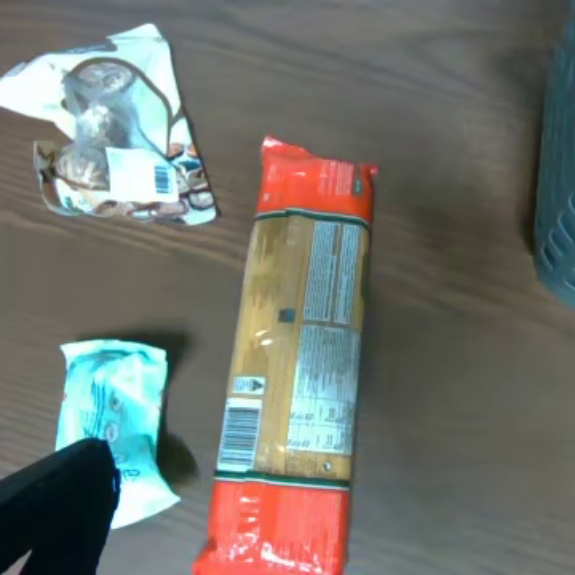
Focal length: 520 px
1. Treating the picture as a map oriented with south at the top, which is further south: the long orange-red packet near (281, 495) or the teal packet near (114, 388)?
the teal packet
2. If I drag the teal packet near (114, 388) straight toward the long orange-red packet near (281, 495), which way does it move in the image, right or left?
right
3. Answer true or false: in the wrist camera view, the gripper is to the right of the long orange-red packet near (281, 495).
true
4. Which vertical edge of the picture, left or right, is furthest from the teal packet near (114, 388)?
right
